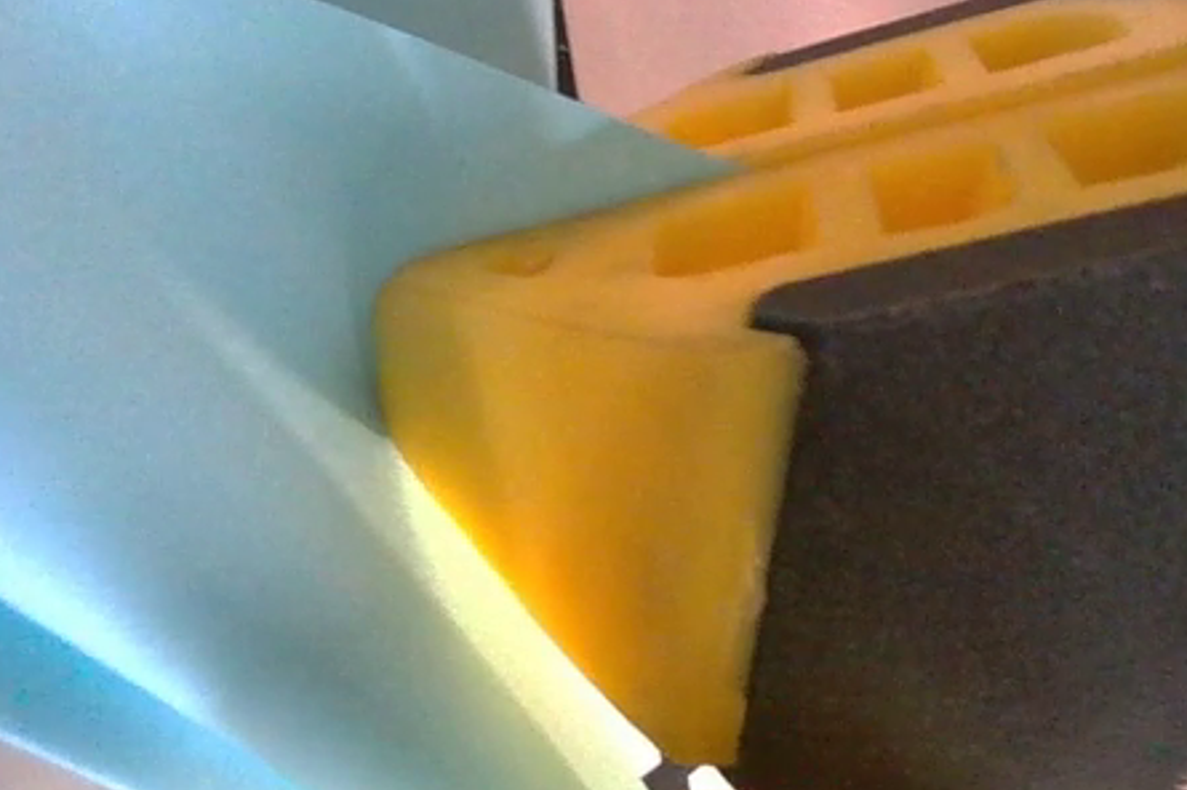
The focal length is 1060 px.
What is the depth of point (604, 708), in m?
0.105
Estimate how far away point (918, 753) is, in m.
0.069
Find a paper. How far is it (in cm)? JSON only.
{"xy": [153, 169], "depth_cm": 6.8}
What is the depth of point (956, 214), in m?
0.067
